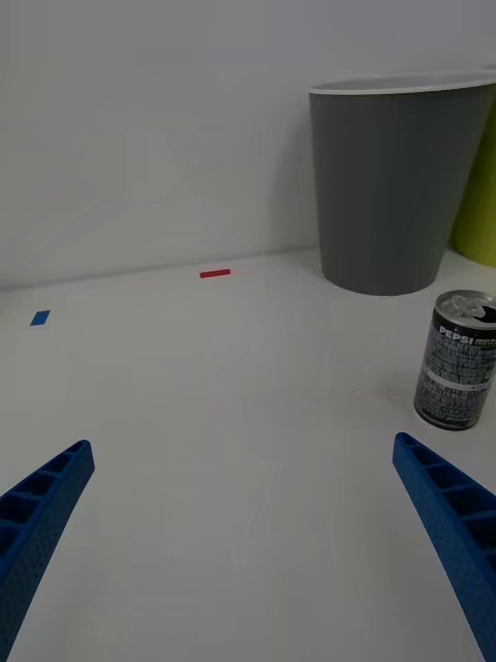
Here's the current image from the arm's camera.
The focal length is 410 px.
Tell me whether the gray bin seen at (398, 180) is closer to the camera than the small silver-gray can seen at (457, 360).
No

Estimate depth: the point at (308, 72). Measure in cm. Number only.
51.2

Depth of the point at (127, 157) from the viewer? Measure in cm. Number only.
53.3

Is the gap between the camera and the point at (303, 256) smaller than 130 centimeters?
Yes

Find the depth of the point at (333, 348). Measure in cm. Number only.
42.6

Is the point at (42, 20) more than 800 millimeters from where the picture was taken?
No

